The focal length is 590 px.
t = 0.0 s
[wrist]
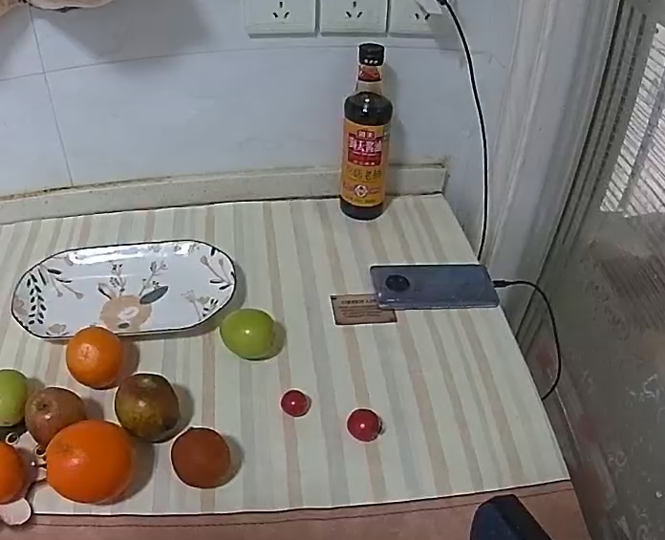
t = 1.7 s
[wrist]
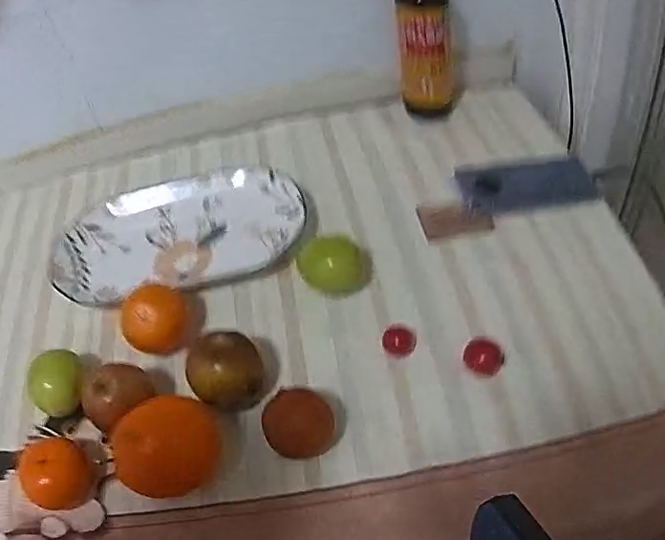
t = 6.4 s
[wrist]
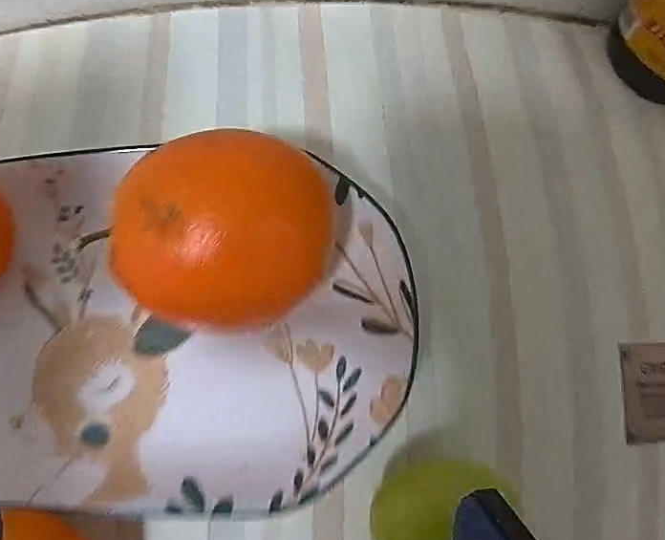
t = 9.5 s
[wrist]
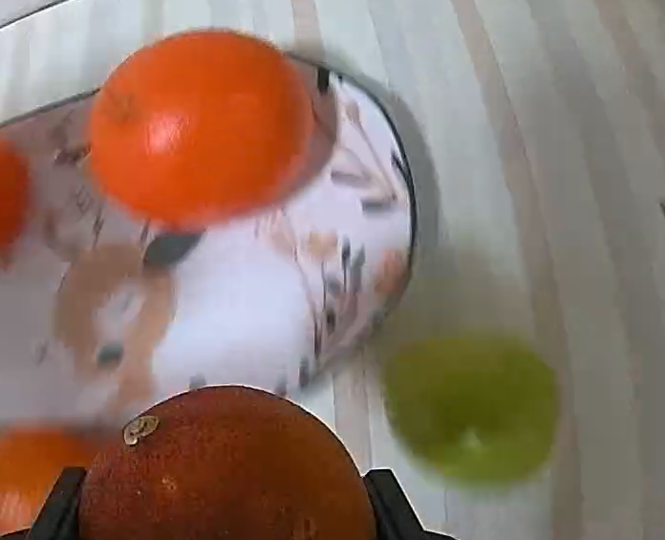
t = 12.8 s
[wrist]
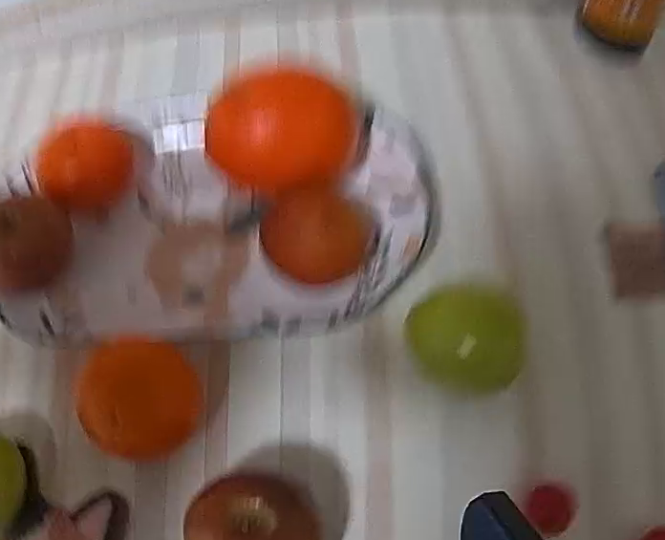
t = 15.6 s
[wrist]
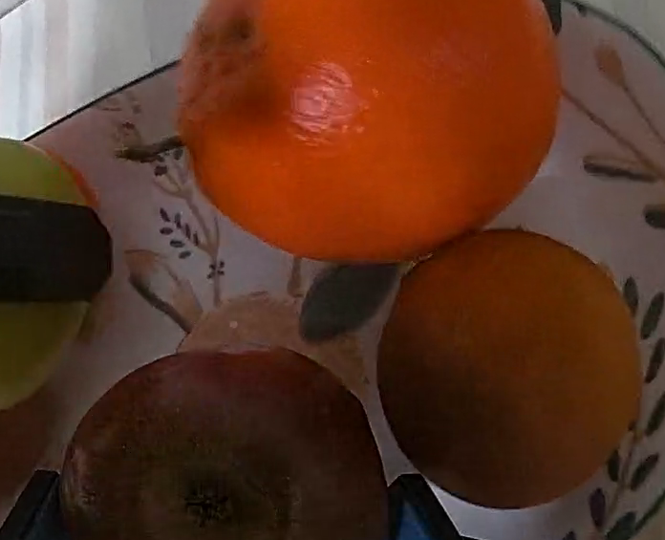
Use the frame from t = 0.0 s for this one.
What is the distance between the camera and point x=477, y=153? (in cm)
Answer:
88.5
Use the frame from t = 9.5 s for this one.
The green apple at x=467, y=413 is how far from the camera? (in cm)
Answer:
17.8
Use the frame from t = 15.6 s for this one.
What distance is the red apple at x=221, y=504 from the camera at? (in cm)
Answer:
8.5
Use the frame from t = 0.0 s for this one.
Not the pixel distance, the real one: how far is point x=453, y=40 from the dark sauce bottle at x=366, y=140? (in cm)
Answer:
18.9
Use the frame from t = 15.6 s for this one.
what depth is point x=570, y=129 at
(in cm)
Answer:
14.7
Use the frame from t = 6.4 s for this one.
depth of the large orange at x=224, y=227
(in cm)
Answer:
19.4
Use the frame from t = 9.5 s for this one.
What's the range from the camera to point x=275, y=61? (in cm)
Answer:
20.5
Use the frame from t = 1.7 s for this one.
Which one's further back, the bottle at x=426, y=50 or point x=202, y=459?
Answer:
bottle at x=426, y=50
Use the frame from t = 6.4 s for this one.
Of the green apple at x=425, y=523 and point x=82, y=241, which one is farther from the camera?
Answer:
point x=82, y=241
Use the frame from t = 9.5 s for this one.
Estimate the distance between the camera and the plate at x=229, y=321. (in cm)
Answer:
23.7
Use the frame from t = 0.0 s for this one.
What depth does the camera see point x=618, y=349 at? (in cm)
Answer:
64.7
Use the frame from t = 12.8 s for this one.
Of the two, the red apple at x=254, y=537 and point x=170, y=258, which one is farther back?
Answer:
point x=170, y=258
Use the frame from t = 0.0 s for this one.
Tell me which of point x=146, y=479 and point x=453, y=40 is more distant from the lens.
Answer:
point x=453, y=40
